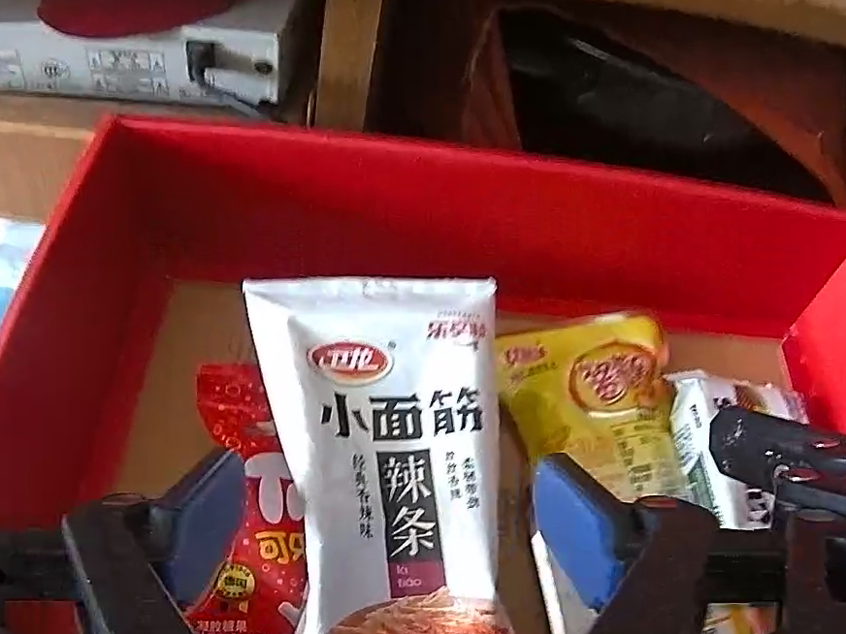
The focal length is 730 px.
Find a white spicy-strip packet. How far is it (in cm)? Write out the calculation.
Position in the image: (377, 374)
Edge pixels: (293, 478), (497, 464)
Apparent span = √((497 − 293)² + (478 − 464)²) = 204 px
Physical span ≈ 5.3 cm
Distance = focal length × physical span ÷ apparent span = 730 × 5.3 ÷ 204 = 19.0 cm
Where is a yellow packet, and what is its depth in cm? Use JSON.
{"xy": [582, 388], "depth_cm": 23.5}
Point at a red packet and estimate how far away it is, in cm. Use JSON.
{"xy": [243, 619], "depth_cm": 17.5}
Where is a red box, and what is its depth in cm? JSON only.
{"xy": [162, 204], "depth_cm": 24.2}
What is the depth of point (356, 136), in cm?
22.6
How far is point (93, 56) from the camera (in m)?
0.266
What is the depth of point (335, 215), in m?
0.244
